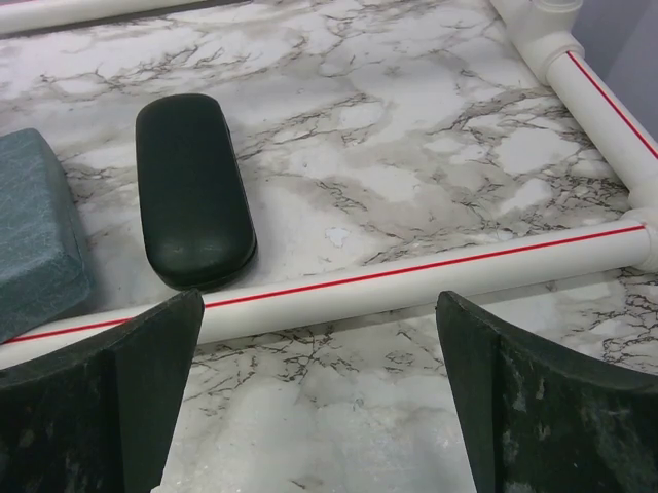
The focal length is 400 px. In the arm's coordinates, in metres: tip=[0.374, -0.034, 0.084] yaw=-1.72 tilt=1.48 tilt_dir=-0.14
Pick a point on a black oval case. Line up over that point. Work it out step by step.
Black oval case: pixel (193, 189)
Spot straight below the gripper: (332, 366)
Error right in the image: about -0.078 m
Error up in the image: about 0.094 m
Image right, in the arm's axes = (cos(yaw), sin(yaw)) = (cos(-1.72), sin(-1.72)) = (-0.149, -0.989)
Image up, in the arm's axes = (-sin(yaw), cos(yaw)) = (0.989, -0.149)
Move = error right * image right + error up * image up = -0.078 * (-0.149, -0.989) + 0.094 * (0.989, -0.149) = (0.105, 0.063) m
New position = tip + move = (0.374, -0.034) + (0.105, 0.063) = (0.479, 0.029) m
Length of the move = sqrt(0.105^2 + 0.063^2) = 0.122 m
Lined up before the move (within 0.02 m)? 0.122 >= 0.02, so no
